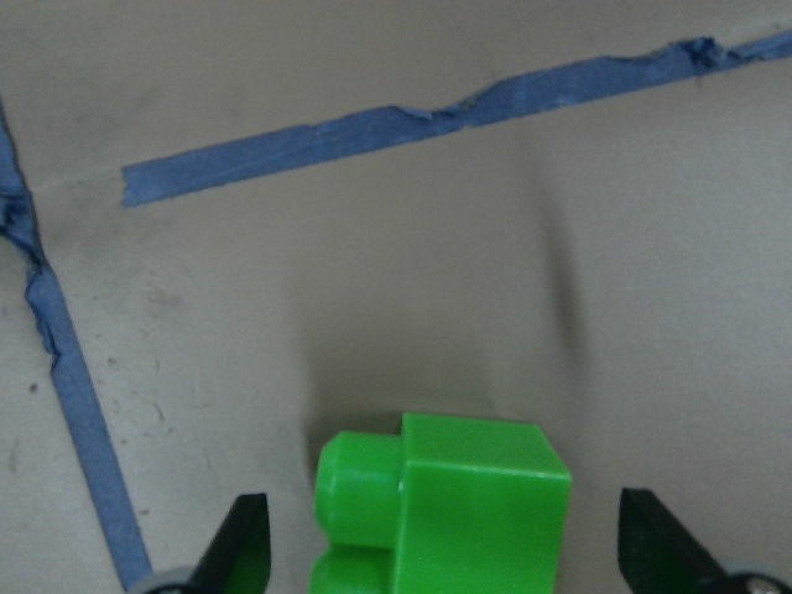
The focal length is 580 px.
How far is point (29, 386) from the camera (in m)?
0.15
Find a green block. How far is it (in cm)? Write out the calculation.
Position in the image: (452, 506)
Endpoints: (316, 503), (566, 503)
Apparent span = 566 − 316 = 250 px
True span ≈ 5.8 cm
Distance = focal length × true span / apparent span = 580 × 5.8 / 250 = 13.5 cm
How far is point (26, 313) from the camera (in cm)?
15.2
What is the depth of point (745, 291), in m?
0.15
